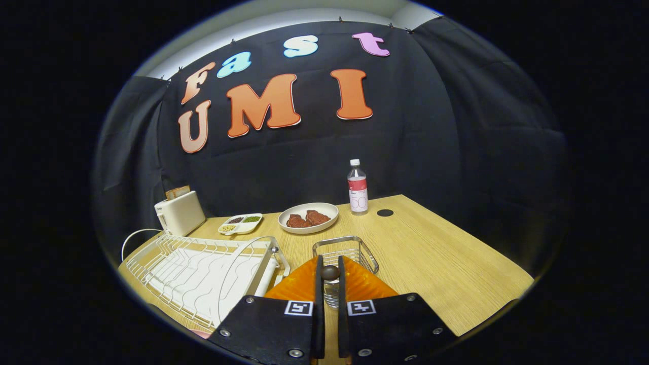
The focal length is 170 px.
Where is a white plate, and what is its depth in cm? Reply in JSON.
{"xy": [327, 209], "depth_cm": 52.9}
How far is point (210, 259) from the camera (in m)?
0.280
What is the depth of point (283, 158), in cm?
62.9
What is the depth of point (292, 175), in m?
0.645
